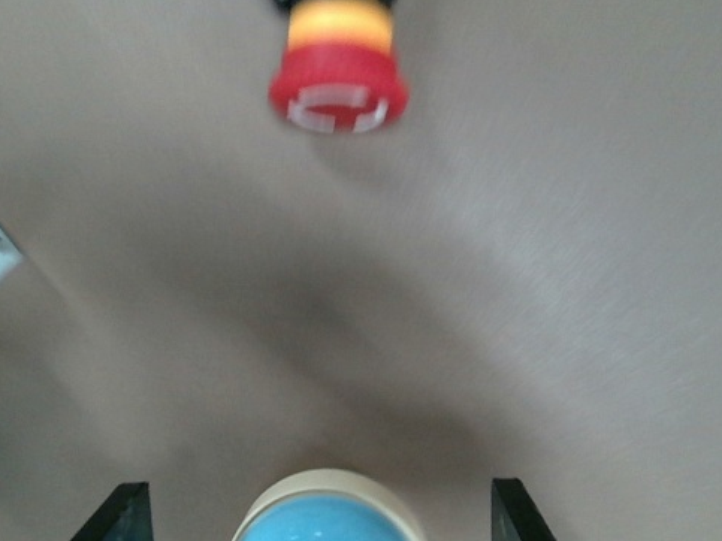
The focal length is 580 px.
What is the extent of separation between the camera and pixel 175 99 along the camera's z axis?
184mm

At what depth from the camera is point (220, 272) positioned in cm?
18.3

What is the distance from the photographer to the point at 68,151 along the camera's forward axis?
187 millimetres

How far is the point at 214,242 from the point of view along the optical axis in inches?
7.21

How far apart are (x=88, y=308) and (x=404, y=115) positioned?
0.388ft

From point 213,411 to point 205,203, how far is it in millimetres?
66

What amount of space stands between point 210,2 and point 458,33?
0.078m

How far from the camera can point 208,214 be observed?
0.183 metres

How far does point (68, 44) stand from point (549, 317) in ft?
0.576

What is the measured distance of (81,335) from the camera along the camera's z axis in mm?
187

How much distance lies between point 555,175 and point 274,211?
86 mm

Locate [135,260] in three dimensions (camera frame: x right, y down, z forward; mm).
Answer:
(-73, -3, 186)

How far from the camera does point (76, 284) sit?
0.187 m

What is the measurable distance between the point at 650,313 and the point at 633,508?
5.9 centimetres

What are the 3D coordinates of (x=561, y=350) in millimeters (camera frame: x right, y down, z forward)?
(60, 24, 174)

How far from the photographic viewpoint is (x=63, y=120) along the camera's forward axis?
187mm

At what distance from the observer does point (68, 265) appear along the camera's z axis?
18.7cm

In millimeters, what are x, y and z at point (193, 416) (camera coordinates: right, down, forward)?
(-54, 47, 185)
